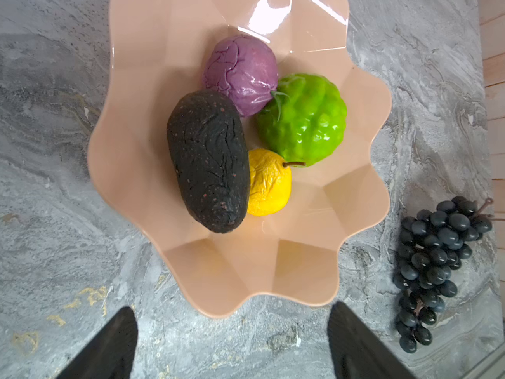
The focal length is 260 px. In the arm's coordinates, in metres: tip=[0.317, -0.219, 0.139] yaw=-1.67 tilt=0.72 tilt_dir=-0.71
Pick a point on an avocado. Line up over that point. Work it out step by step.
Avocado: pixel (204, 126)
Spot straight below the gripper: (176, 274)
Offset right in the image ~ 0.014 m
Offset up in the image ~ 0.083 m
Image right, in the arm's axes = (cos(yaw), sin(yaw)) = (cos(-1.67), sin(-1.67)) = (-0.099, -0.995)
Image up, in the arm's axes = (-sin(yaw), cos(yaw)) = (0.995, -0.099)
Move = offset right * image right + offset up * image up = 0.014 * (-0.099, -0.995) + 0.083 * (0.995, -0.099) = (0.081, -0.022) m
New position = tip + move = (0.317, -0.219) + (0.081, -0.022) = (0.398, -0.241) m
Distance to move = sqrt(0.081**2 + (-0.022)**2) = 0.084 m
Lined up before moving (within 0.02 m)? 0.084 >= 0.02, so no
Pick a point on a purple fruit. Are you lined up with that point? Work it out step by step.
Purple fruit: pixel (240, 72)
Spot straight below the gripper: (176, 274)
Offset right in the image ~ 0.044 m
Offset up in the image ~ 0.125 m
Image right, in the arm's axes = (cos(yaw), sin(yaw)) = (cos(-1.67), sin(-1.67)) = (-0.099, -0.995)
Image up, in the arm's axes = (-sin(yaw), cos(yaw)) = (0.995, -0.099)
Move = offset right * image right + offset up * image up = 0.044 * (-0.099, -0.995) + 0.125 * (0.995, -0.099) = (0.120, -0.056) m
New position = tip + move = (0.317, -0.219) + (0.120, -0.056) = (0.437, -0.275) m
Distance to move = sqrt(0.120**2 + (-0.056)**2) = 0.132 m
Lined up (within 0.02 m)? 0.132 >= 0.02, so no
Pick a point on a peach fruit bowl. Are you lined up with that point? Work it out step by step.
Peach fruit bowl: pixel (170, 15)
Spot straight below the gripper: (176, 274)
Offset right in the image ~ -0.004 m
Offset up in the image ~ 0.157 m
Image right, in the arm's axes = (cos(yaw), sin(yaw)) = (cos(-1.67), sin(-1.67)) = (-0.099, -0.995)
Image up, in the arm's axes = (-sin(yaw), cos(yaw)) = (0.995, -0.099)
Move = offset right * image right + offset up * image up = -0.004 * (-0.099, -0.995) + 0.157 * (0.995, -0.099) = (0.157, -0.012) m
New position = tip + move = (0.317, -0.219) + (0.157, -0.012) = (0.474, -0.231) m
Distance to move = sqrt(0.157**2 + (-0.012)**2) = 0.157 m
Lined up (within 0.02 m)? 0.157 >= 0.02, so no
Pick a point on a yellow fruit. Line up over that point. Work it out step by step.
Yellow fruit: pixel (269, 167)
Spot straight below the gripper: (176, 274)
Offset right in the image ~ 0.069 m
Offset up in the image ~ 0.062 m
Image right, in the arm's axes = (cos(yaw), sin(yaw)) = (cos(-1.67), sin(-1.67)) = (-0.099, -0.995)
Image up, in the arm's axes = (-sin(yaw), cos(yaw)) = (0.995, -0.099)
Move = offset right * image right + offset up * image up = 0.069 * (-0.099, -0.995) + 0.062 * (0.995, -0.099) = (0.055, -0.075) m
New position = tip + move = (0.317, -0.219) + (0.055, -0.075) = (0.372, -0.294) m
Distance to move = sqrt(0.055**2 + (-0.075)**2) = 0.093 m
Lined up before moving (within 0.02 m)? 0.093 >= 0.02, so no
